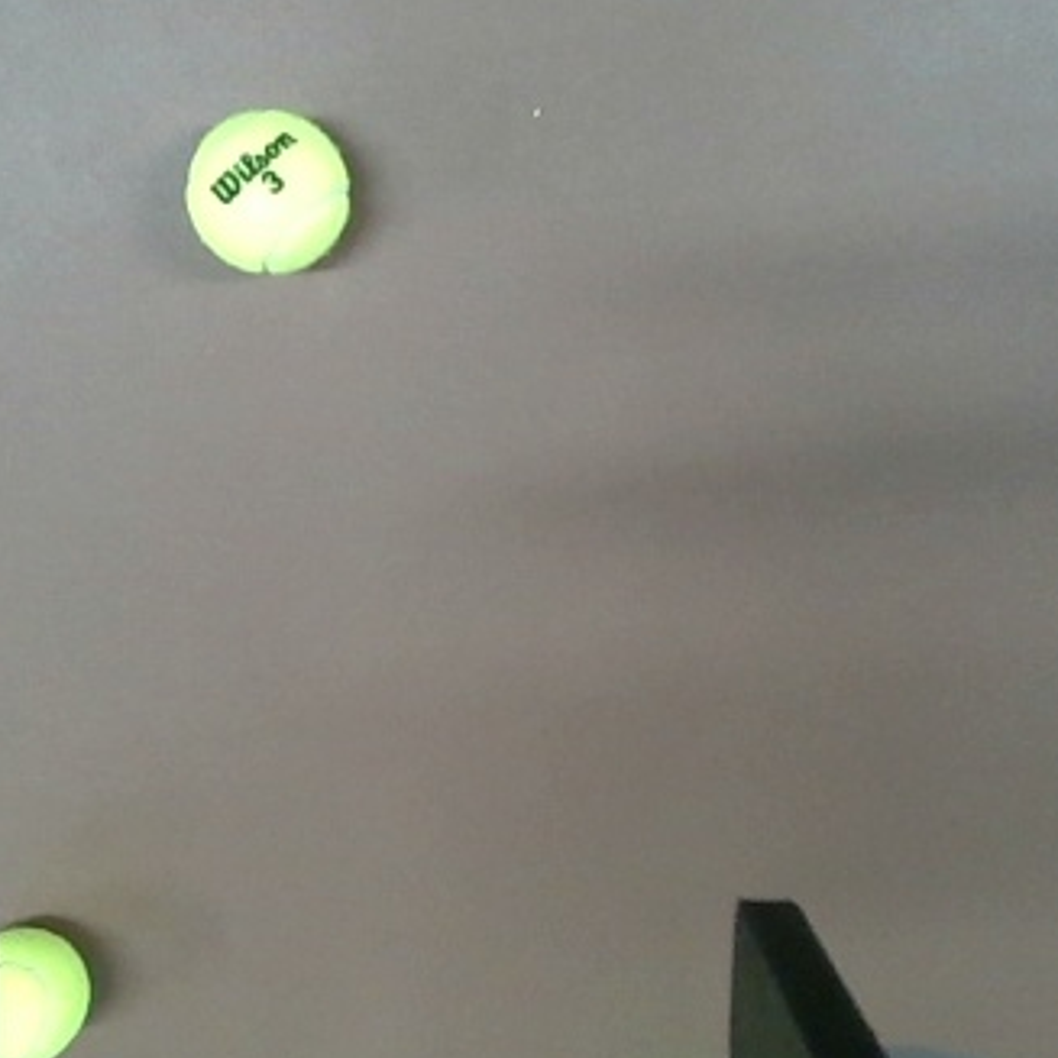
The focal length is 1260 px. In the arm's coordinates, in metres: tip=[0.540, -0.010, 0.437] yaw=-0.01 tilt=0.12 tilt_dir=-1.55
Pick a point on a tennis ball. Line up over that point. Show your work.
Tennis ball: at (263, 173)
Spot straight below the gripper: (418, 436)
Gap right in the image: about -0.059 m
Gap up in the image: about 0.120 m
Image right, in the arm's axes = (cos(yaw), sin(yaw)) = (cos(-0.01), sin(-0.01)) = (1.000, -0.010)
Image up, in the arm's axes = (-sin(yaw), cos(yaw)) = (0.010, 1.000)
Move = gap right * image right + gap up * image up = -0.059 * (1.000, -0.010) + 0.120 * (0.010, 1.000) = (-0.058, 0.121) m
Target = tip + move = (0.540, -0.010) + (-0.058, 0.121) = (0.482, 0.111) m
Distance to move = sqrt((-0.058)^2 + 0.121^2) = 0.134 m
Lined up to begin with (within 0.02 m)? 0.134 >= 0.02, so no
